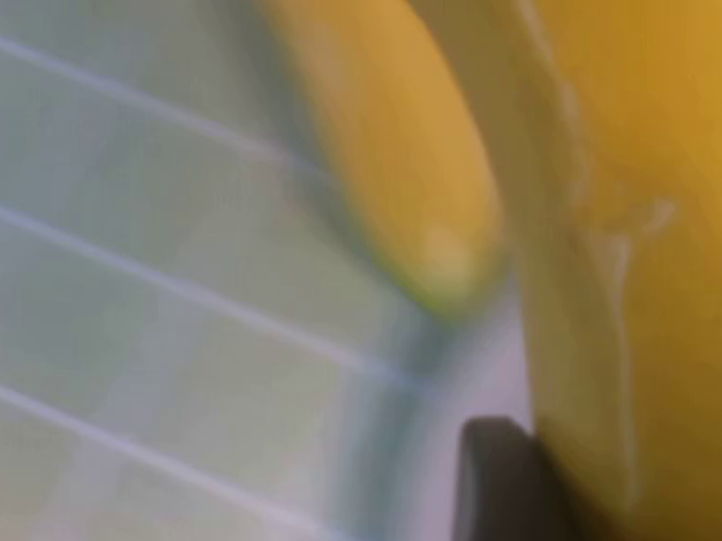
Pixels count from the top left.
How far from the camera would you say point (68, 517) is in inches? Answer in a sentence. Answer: From the lens, point (68, 517) is about 10.7in away.
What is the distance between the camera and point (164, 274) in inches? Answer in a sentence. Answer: The estimated depth of point (164, 274) from the camera is 11.3in.
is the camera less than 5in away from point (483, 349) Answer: no
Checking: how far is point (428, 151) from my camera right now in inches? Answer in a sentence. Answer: From where the picture was taken, point (428, 151) is about 10.8in away.
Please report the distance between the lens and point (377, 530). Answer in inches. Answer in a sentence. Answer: From where the picture was taken, point (377, 530) is about 10.5in away.
